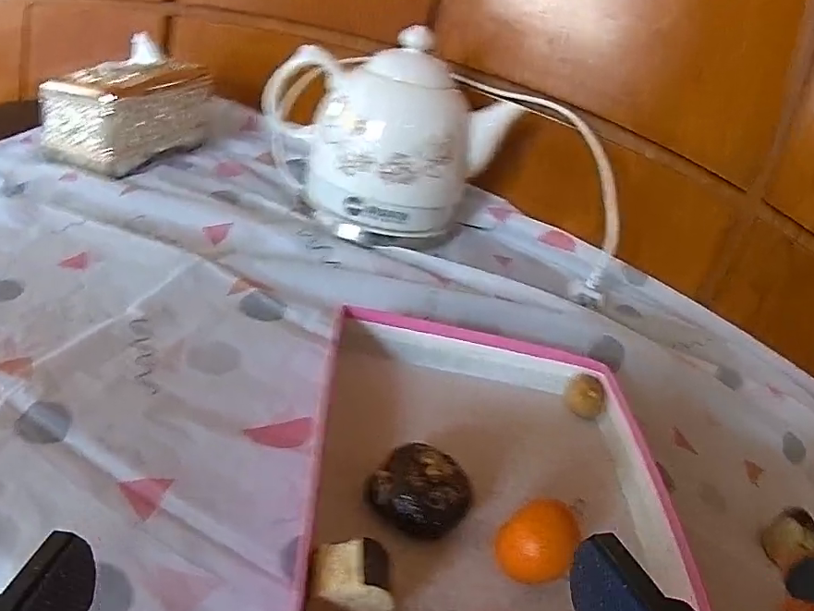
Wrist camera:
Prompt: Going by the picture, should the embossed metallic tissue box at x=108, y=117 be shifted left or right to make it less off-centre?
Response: right

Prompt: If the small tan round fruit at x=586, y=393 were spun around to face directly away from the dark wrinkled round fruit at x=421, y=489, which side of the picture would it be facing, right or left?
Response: right

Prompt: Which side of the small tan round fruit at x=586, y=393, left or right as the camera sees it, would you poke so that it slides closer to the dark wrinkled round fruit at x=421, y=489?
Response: right

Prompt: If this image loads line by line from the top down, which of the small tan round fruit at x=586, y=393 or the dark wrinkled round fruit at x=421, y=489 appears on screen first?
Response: the small tan round fruit

